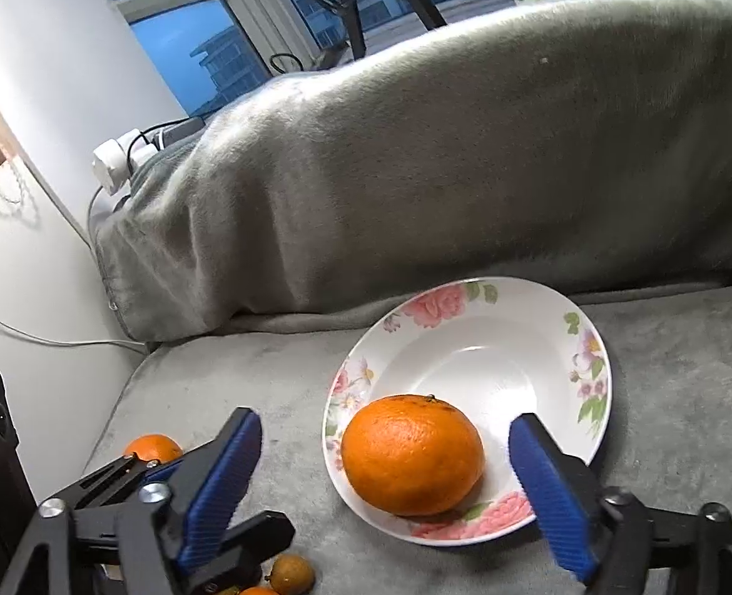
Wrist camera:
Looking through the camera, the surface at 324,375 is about 31.9 centimetres away.
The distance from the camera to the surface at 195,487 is 7.4 centimetres.
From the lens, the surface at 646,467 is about 14.7 centimetres away.
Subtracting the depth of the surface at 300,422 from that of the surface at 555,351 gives -8.3 centimetres.
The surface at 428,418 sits 17.2 centimetres from the camera.
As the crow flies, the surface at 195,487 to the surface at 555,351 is 20.4 centimetres.
